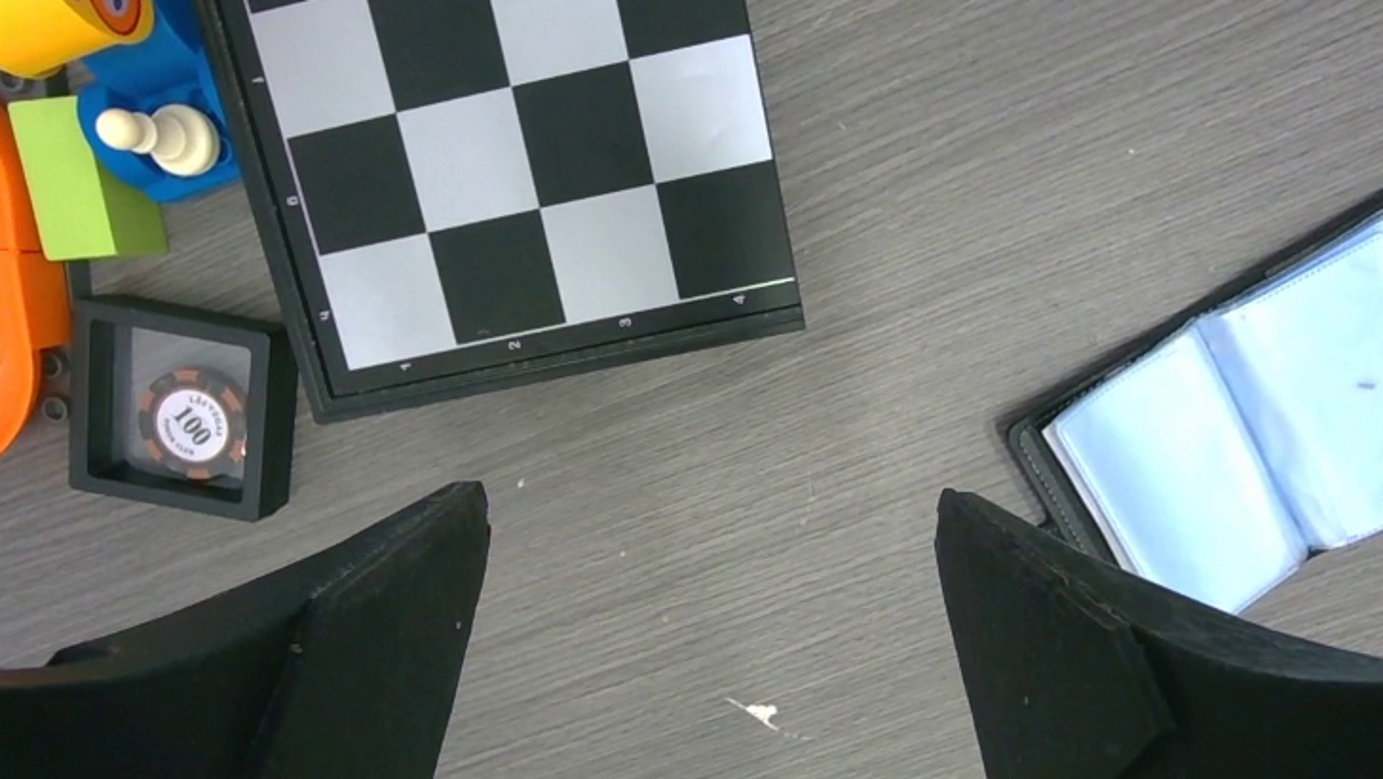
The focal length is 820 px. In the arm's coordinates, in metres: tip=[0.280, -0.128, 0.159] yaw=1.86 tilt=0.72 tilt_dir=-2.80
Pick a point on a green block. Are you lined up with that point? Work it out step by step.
Green block: at (99, 219)
Spot straight below the gripper: (730, 391)
Offset right in the image ≈ -0.205 m
Offset up in the image ≈ 0.060 m
Image right, in the arm's axes = (cos(yaw), sin(yaw)) = (cos(1.86), sin(1.86)) = (-0.285, 0.958)
Image up, in the arm's axes = (-sin(yaw), cos(yaw)) = (-0.958, -0.285)
Move = offset right * image right + offset up * image up = -0.205 * (-0.285, 0.958) + 0.060 * (-0.958, -0.285) = (0.001, -0.213) m
Goal = tip + move = (0.280, -0.128) + (0.001, -0.213) = (0.281, -0.341) m
Distance to move = sqrt(0.001^2 + (-0.213)^2) = 0.213 m
Lined up (within 0.02 m)? 0.213 >= 0.02, so no
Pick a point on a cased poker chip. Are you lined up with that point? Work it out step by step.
Cased poker chip: at (194, 403)
Spot straight below the gripper: (730, 391)
Offset right in the image ≈ -0.191 m
Offset up in the image ≈ -0.004 m
Image right, in the arm's axes = (cos(yaw), sin(yaw)) = (cos(1.86), sin(1.86)) = (-0.285, 0.958)
Image up, in the arm's axes = (-sin(yaw), cos(yaw)) = (-0.958, -0.285)
Move = offset right * image right + offset up * image up = -0.191 * (-0.285, 0.958) + (-0.004) * (-0.958, -0.285) = (0.058, -0.182) m
Goal = tip + move = (0.280, -0.128) + (0.058, -0.182) = (0.338, -0.310) m
Distance to move = sqrt(0.058^2 + (-0.182)^2) = 0.191 m
Lined up (within 0.02 m)? 0.191 >= 0.02, so no
